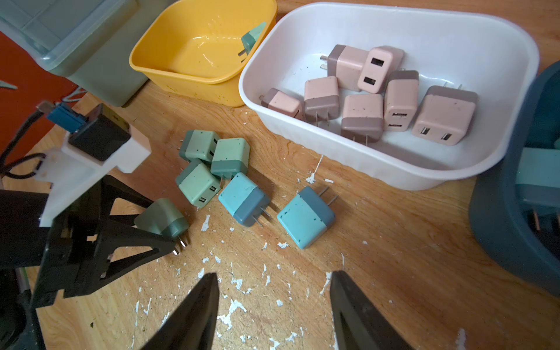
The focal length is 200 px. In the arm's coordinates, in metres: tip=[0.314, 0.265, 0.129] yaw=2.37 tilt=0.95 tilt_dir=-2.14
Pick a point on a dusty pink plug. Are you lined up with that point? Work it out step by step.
Dusty pink plug: at (277, 101)
Where the gripper would land if lowered vertically: (305, 279)
Error right in the picture ≈ -0.017 m
Error up in the picture ≈ 0.175 m
Picture right, in the arm's axes = (cos(yaw), sin(yaw)) = (cos(2.37), sin(2.37)) = (-0.717, 0.697)
Picture up, in the arm's axes = (-sin(yaw), cos(yaw)) = (-0.697, -0.717)
Move = error right * picture right + error up * picture up = -0.017 * (-0.717, 0.697) + 0.175 * (-0.697, -0.717) = (-0.110, -0.137) m
Goal = tip + move = (0.314, 0.265) + (-0.110, -0.137) = (0.204, 0.128) m
Distance to move = sqrt((-0.110)^2 + (-0.137)^2) = 0.176 m
Lined up (within 0.02 m)? 0.176 >= 0.02, so no
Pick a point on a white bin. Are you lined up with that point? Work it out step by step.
White bin: at (475, 51)
Where the gripper would land if lowered vertically: (305, 279)
Error right in the picture ≈ 0.182 m
Error up in the picture ≈ 0.186 m
Picture right, in the arm's axes = (cos(yaw), sin(yaw)) = (cos(2.37), sin(2.37)) = (-0.717, 0.697)
Picture up, in the arm's axes = (-sin(yaw), cos(yaw)) = (-0.697, -0.717)
Move = error right * picture right + error up * picture up = 0.182 * (-0.717, 0.697) + 0.186 * (-0.697, -0.717) = (-0.260, -0.007) m
Goal = tip + move = (0.314, 0.265) + (-0.260, -0.007) = (0.054, 0.258) m
Distance to move = sqrt((-0.260)^2 + (-0.007)^2) = 0.260 m
Lined up (within 0.02 m)? 0.260 >= 0.02, so no
